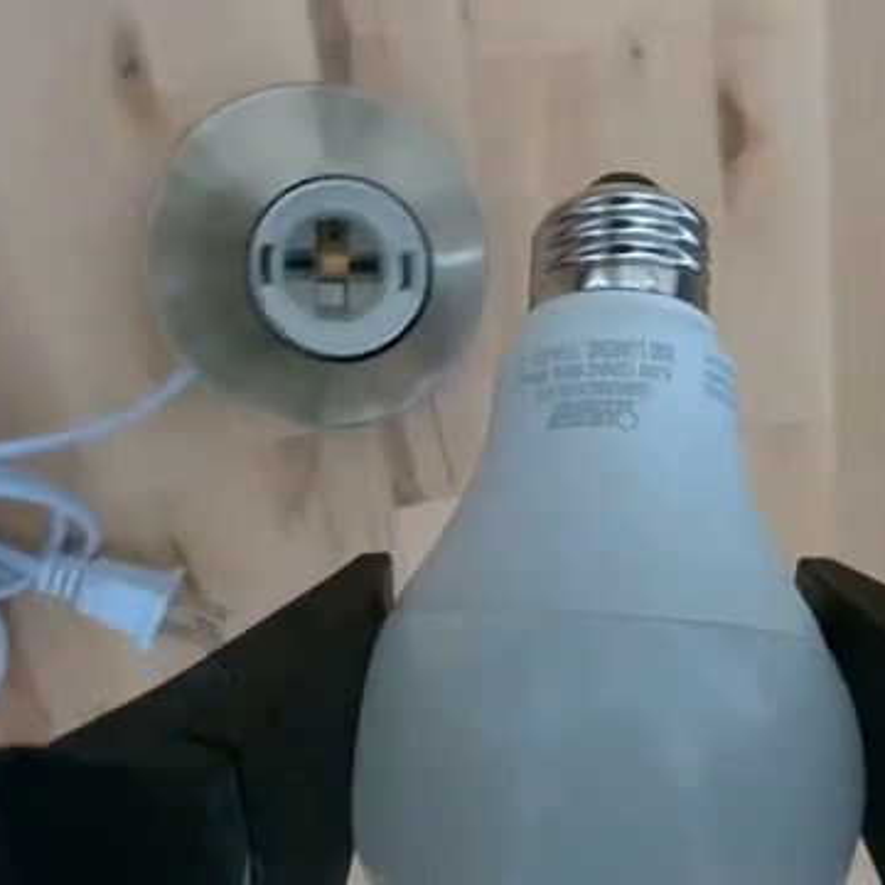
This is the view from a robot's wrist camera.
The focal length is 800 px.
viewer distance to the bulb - 7.2 centimeters
